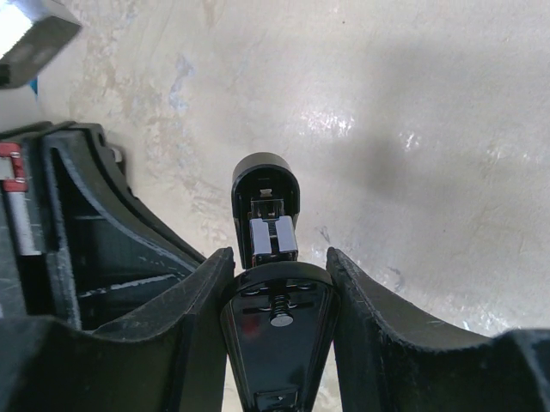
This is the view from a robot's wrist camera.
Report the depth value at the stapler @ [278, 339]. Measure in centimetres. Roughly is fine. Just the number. 12
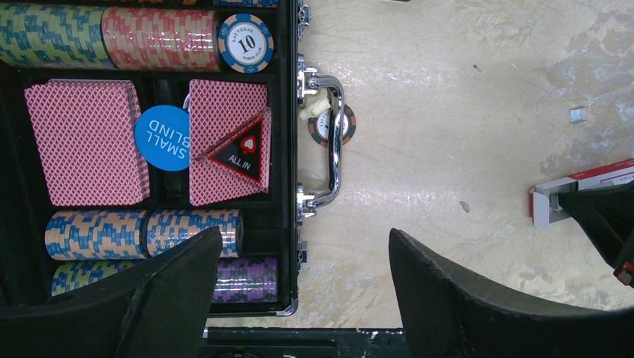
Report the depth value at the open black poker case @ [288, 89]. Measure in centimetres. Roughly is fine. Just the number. 23
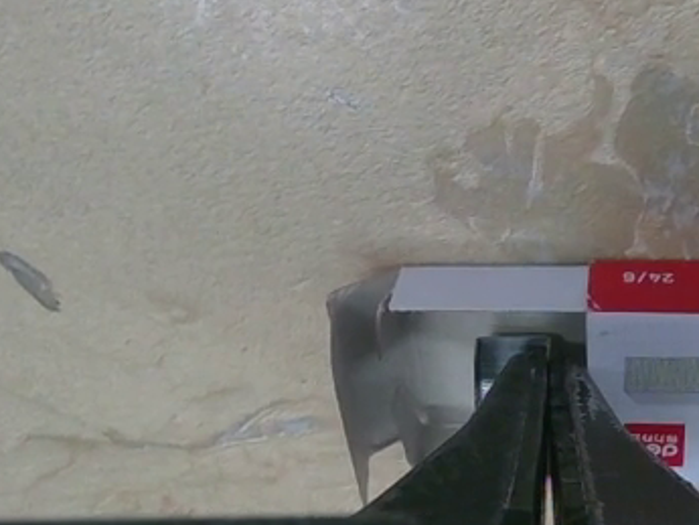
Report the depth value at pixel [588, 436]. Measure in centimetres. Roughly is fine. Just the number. 10
